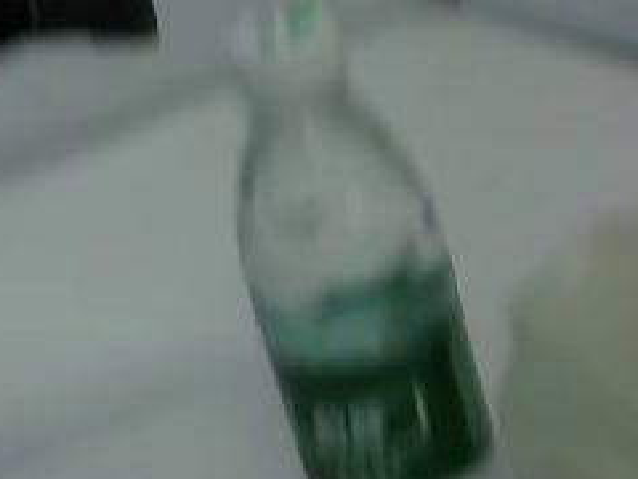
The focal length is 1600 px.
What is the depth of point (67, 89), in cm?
89.4
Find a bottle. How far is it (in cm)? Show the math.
Pixel: (365, 325)
Endpoints: (251, 297), (441, 237)
Apparent size = sqrt((441 - 251)^2 + (297 - 237)^2) = 199 px
Physical size ≈ 5.6 cm
Depth = focal length * physical size / apparent size = 1600 * 5.6 / 199 = 45.0 cm
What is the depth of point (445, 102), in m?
0.812
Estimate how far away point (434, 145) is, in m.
0.766
